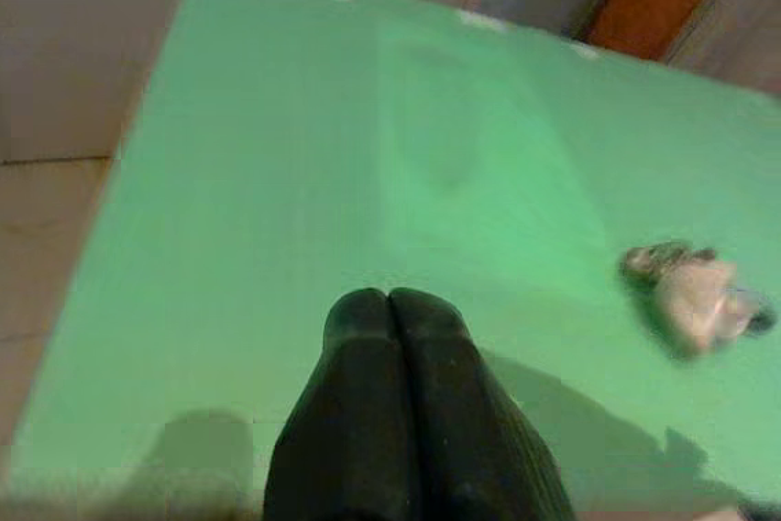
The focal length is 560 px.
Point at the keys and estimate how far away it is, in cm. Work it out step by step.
Position in the image: (695, 300)
Endpoints: (659, 243), (736, 337)
Size in the image = √((736 - 659)² + (337 - 243)²) = 122 px
Physical size ≈ 5.8 cm
Distance = focal length × physical size / size in the image = 560 × 5.8 / 122 = 26.6 cm
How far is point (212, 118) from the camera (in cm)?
28.9
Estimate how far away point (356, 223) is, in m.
0.259
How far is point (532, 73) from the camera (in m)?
0.458
